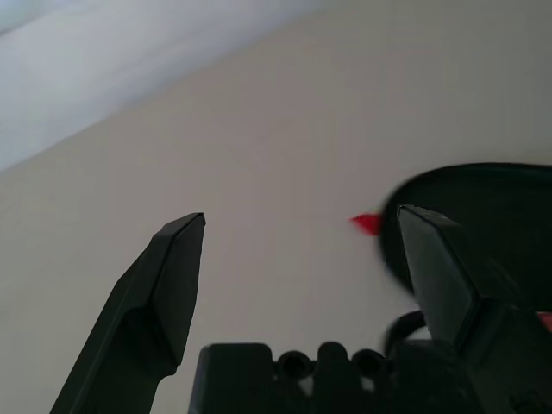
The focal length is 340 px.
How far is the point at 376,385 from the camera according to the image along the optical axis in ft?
0.186

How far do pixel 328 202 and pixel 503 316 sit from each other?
29.7cm

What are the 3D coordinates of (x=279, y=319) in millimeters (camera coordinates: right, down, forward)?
(3, 95, 292)

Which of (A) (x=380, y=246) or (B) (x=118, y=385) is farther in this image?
(A) (x=380, y=246)

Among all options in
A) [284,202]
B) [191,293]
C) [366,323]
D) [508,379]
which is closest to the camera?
[508,379]

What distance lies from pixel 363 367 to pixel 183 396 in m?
0.249

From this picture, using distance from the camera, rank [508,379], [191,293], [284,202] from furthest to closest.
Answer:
[284,202] > [191,293] > [508,379]

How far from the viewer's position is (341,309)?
0.928 ft

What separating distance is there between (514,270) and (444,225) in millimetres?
215

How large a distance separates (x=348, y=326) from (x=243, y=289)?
0.346ft

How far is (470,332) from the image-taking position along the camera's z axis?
78 mm

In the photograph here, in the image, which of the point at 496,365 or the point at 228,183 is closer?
the point at 496,365

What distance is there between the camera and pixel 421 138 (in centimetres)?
37.6

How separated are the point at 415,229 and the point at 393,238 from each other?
218mm

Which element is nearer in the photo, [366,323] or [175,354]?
[175,354]

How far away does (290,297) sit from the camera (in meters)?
0.306

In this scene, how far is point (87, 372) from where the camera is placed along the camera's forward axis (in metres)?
0.062

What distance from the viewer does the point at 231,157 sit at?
1.466ft

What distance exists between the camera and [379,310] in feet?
0.892

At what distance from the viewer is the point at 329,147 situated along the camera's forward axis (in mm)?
412

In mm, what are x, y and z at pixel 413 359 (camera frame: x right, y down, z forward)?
(24, 27, 60)

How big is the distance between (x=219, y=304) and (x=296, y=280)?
7.6 cm

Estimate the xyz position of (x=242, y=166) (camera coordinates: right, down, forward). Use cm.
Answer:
(-4.2, -5.4, 43.2)
